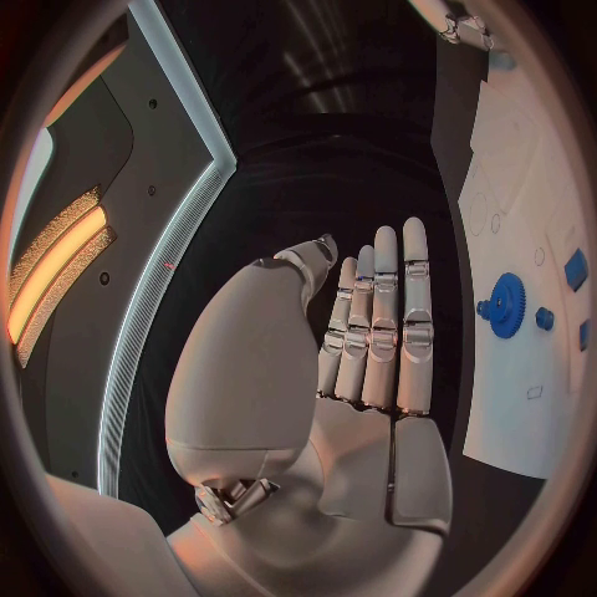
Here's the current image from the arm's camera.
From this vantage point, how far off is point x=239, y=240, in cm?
95.7 cm.
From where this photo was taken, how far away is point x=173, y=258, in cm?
120.7 cm.
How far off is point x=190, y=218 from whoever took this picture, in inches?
49.8 in.
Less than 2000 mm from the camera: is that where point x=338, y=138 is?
Yes.
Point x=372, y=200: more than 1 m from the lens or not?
No.
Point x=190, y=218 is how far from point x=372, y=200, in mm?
1452 mm.
